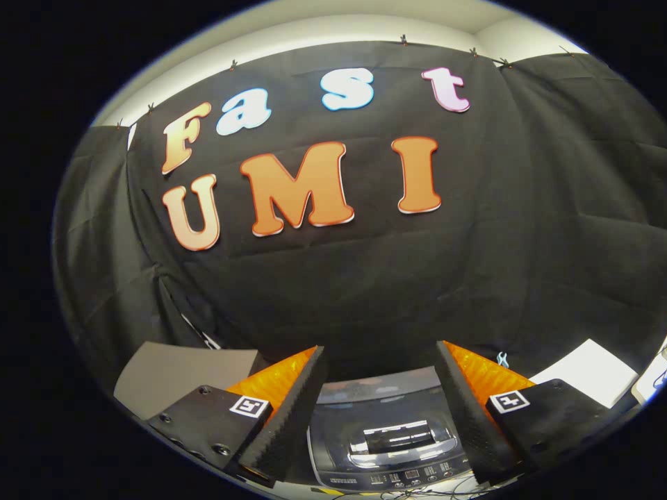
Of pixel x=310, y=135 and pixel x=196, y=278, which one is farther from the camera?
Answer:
Pixel x=196, y=278 is further away.
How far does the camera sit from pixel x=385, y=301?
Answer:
Roughly 851 millimeters from the viewpoint.
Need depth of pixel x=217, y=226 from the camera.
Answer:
Its depth is about 772 millimeters.
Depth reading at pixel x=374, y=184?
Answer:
I'd estimate 729 millimeters.
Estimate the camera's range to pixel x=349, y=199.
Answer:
That's 745 millimeters.
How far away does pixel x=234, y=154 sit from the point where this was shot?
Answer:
It's roughly 692 millimeters from the lens.
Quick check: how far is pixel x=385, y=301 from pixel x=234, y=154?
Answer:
Looks like 872 millimeters.
